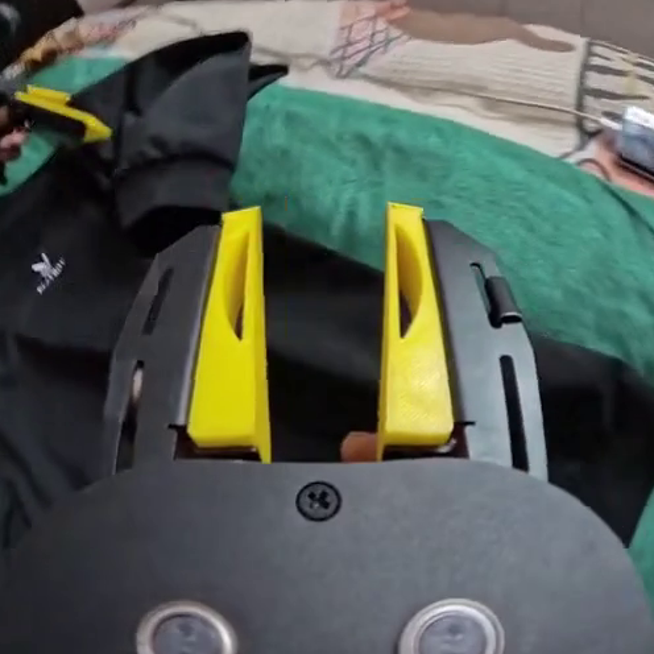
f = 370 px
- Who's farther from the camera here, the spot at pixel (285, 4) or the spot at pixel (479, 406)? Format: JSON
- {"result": "spot at pixel (285, 4)"}
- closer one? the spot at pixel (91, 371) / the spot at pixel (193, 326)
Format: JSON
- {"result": "spot at pixel (193, 326)"}
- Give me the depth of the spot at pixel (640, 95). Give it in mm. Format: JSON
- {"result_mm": 261}
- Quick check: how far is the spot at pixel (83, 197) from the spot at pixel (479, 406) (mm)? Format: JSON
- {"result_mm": 452}
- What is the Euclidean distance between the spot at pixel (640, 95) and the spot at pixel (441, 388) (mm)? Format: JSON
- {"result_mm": 446}
